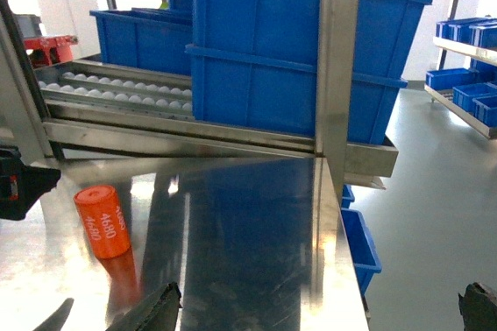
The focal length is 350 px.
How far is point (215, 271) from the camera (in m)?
0.433
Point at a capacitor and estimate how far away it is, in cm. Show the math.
Pixel: (105, 222)
Edge pixels: (92, 186), (116, 258)
Size in pixels = √((116 − 92)² + (258 − 186)²) = 76 px
True size ≈ 9.5 cm
Distance = focal length × true size ÷ size in pixels = 350 × 9.5 ÷ 76 = 43.8 cm
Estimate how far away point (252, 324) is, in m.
0.359
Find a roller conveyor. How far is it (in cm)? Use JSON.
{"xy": [113, 83], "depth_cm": 106.6}
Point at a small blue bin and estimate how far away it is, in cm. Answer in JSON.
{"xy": [361, 250], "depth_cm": 122.1}
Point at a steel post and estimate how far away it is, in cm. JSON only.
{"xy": [338, 83], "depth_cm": 67.8}
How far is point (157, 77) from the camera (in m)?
1.140
